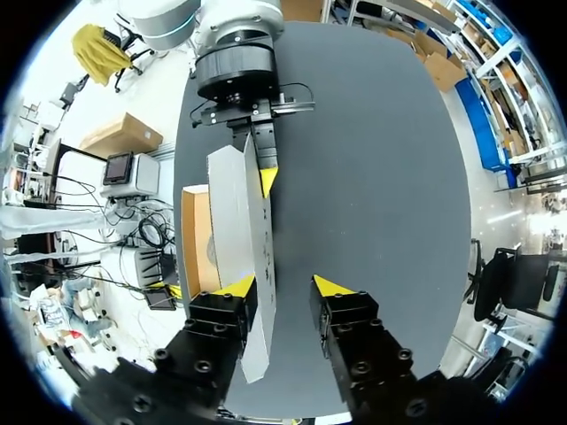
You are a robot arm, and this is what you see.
For this image, determine the depth of the spot at (193, 81).
Answer: Maybe 32.9 cm.
Let me know the depth of the spot at (400, 248).
Answer: Its depth is about 30.6 cm.
distance camera the spot at (130, 169)
Answer: Its depth is about 76.6 cm.
farther from camera: the spot at (166, 194) than the spot at (179, 223)?
Answer: Yes.
What is the distance between the camera and the spot at (166, 78)?
Answer: It's 116.9 cm away.
